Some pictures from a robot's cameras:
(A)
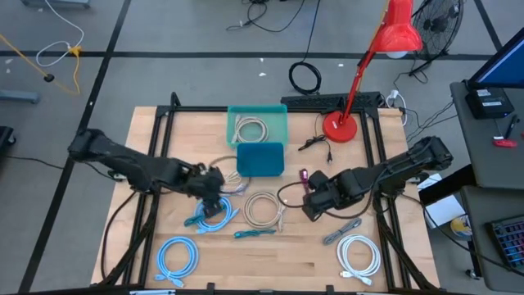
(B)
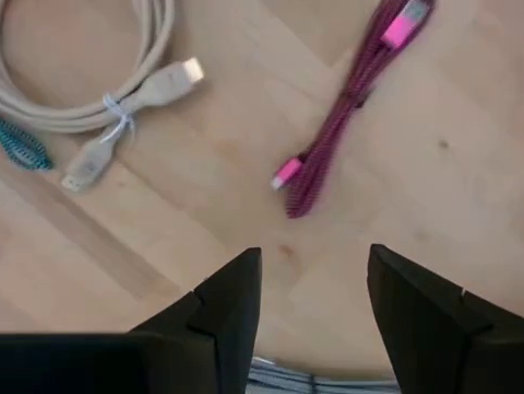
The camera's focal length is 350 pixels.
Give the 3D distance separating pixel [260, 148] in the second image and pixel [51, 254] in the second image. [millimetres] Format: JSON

{"value_mm": 170}

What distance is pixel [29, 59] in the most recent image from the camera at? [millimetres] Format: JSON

{"value_mm": 250}

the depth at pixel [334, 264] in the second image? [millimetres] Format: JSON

{"value_mm": 254}

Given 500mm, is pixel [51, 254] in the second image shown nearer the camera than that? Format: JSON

{"value": true}

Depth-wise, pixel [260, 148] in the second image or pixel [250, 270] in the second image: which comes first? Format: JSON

{"value": "pixel [250, 270] in the second image"}

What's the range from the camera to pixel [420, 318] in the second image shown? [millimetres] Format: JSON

{"value_mm": 72}

